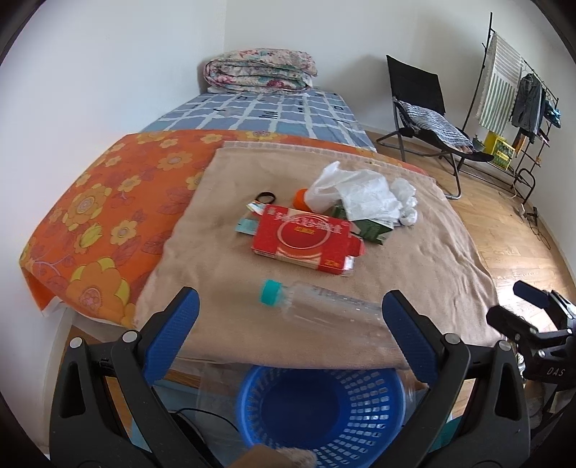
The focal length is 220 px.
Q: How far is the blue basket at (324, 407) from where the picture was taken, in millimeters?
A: around 399 mm
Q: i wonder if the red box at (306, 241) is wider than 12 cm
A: no
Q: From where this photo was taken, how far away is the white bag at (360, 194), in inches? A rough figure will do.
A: around 14 in
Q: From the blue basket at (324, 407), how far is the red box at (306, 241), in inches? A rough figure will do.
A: around 17 in
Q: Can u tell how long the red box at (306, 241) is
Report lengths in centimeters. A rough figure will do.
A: around 16 cm
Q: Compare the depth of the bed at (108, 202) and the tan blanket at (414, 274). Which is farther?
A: the bed
